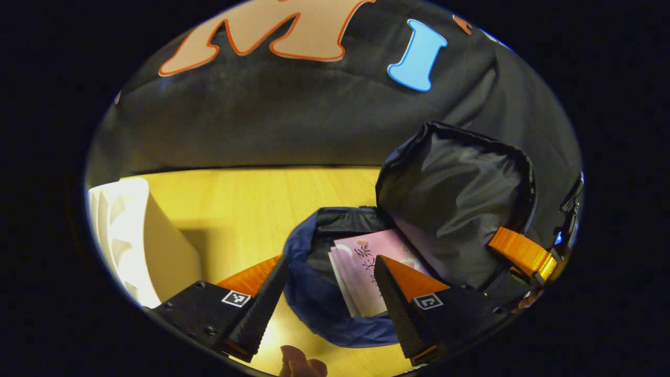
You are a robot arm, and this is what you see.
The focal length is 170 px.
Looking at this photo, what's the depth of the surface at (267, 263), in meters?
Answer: It's roughly 0.116 m from the lens.
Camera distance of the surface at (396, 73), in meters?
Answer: That's 0.262 m.
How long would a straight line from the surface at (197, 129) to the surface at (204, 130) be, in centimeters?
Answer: It's about 1.8 cm.
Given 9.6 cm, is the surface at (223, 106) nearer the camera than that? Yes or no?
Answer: No.
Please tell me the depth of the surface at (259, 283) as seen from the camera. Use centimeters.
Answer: The depth is 8.2 cm.
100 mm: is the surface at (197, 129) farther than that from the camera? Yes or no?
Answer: Yes.
